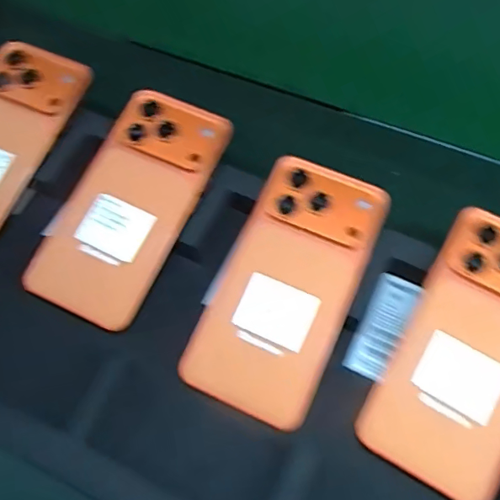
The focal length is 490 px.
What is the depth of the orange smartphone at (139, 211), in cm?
33.3
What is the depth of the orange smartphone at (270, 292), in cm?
30.8
